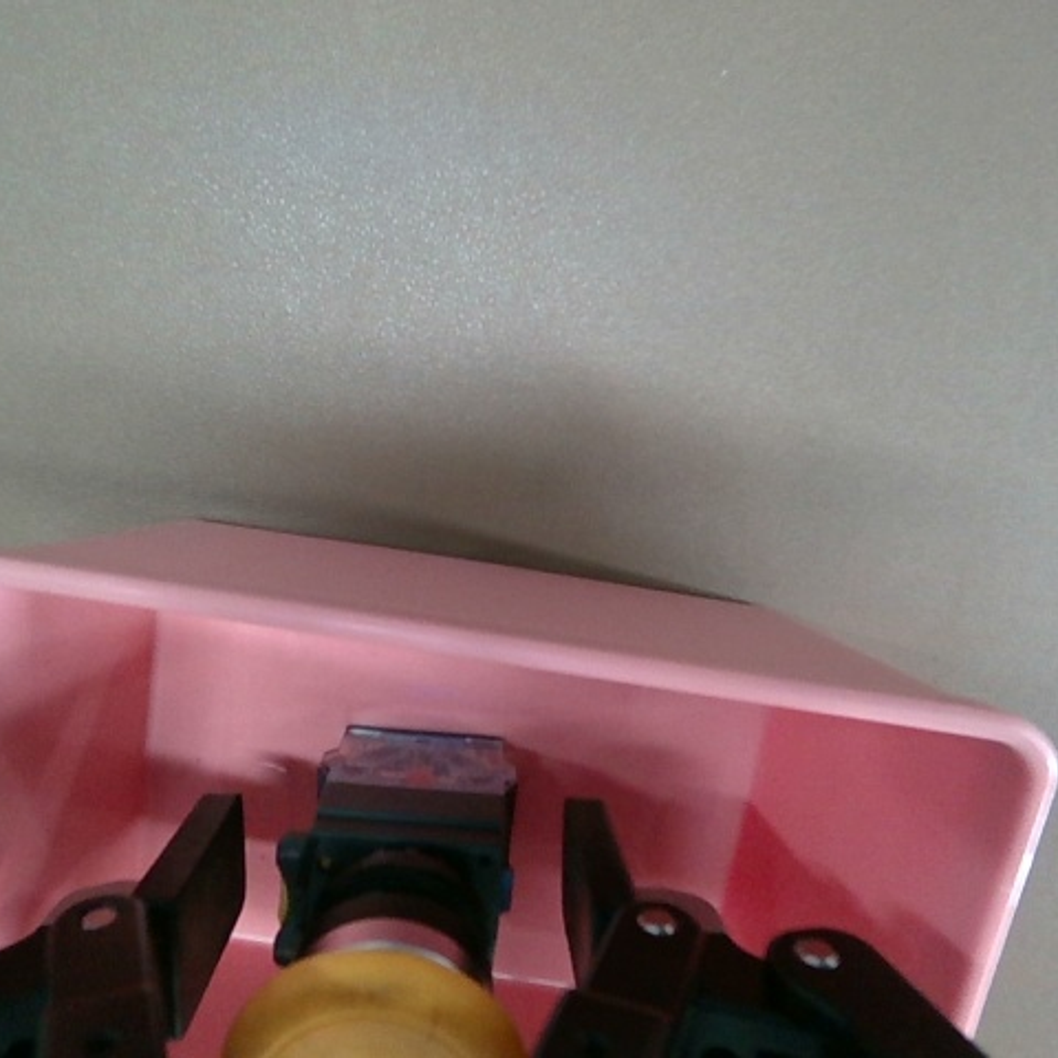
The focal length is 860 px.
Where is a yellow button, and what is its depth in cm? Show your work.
Location: (338, 1003)
Opposite edges: (247, 1003), (499, 1003)
Size in the image = 499 - 247 = 252 px
True size ≈ 3.2 cm
Depth = focal length × true size / size in the image = 860 × 3.2 / 252 = 10.9 cm
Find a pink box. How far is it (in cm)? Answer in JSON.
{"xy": [84, 684], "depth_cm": 14.7}
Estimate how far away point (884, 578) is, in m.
0.173
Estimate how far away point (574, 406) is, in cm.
16.8
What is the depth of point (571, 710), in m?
0.177
